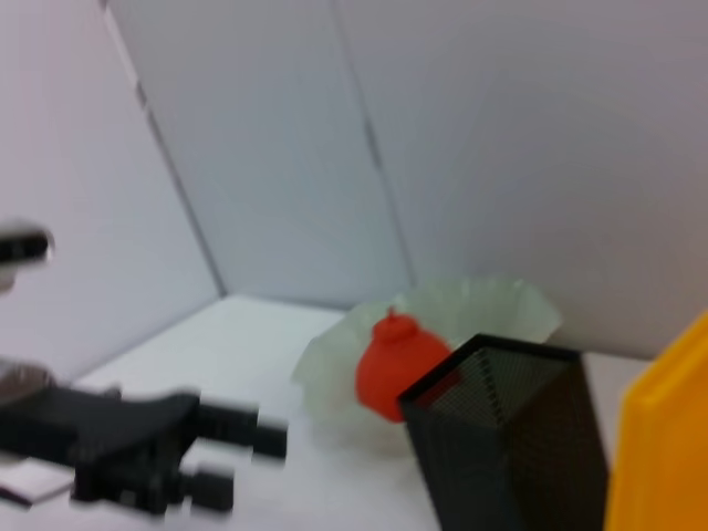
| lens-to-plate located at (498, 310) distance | 58.4 cm |
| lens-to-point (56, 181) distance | 85.2 cm |
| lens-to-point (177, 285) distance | 96.5 cm |
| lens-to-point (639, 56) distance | 43.2 cm |
